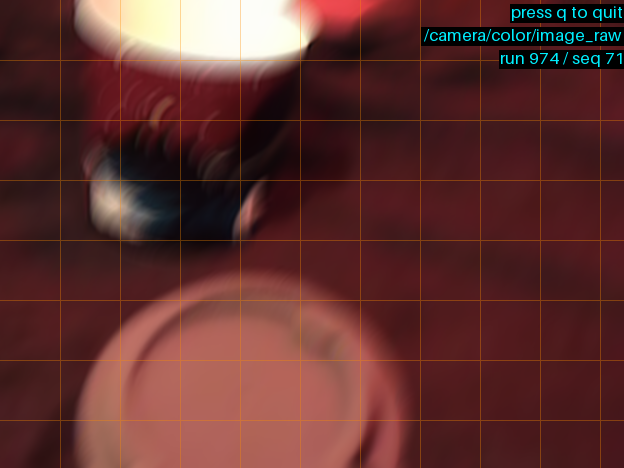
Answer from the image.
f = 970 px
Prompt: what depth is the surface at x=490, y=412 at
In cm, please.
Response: 31.0

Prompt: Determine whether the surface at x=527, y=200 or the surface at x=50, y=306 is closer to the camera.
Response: surface at x=50, y=306

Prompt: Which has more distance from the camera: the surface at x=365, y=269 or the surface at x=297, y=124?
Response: surface at x=297, y=124

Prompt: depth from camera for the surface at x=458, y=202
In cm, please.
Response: 40.0

